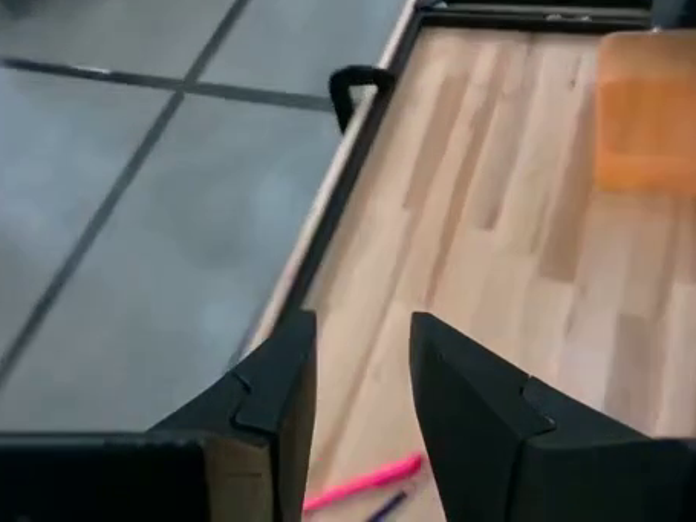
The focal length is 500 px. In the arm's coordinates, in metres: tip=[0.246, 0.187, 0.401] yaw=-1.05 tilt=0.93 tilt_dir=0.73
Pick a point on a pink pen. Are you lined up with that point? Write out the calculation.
Pink pen: at (400, 470)
Where the gripper would land, going straight down: (459, 501)
Error right in the image ≈ -0.051 m
Error up in the image ≈ 0.027 m
Image right, in the arm's axes = (cos(yaw), sin(yaw)) = (cos(-1.05), sin(-1.05)) = (0.498, -0.867)
Image up, in the arm's axes = (-sin(yaw), cos(yaw)) = (0.867, 0.498)
Move = error right × image right + error up × image up = -0.051 × (0.498, -0.867) + 0.027 × (0.867, 0.498) = (-0.002, 0.058) m
New position = tip + move = (0.246, 0.187) + (-0.002, 0.058) = (0.244, 0.245) m
Distance to move = √((-0.002)² + 0.058²) = 0.058 m
Lined up (within 0.02 m)? 0.058 ≥ 0.02, so no
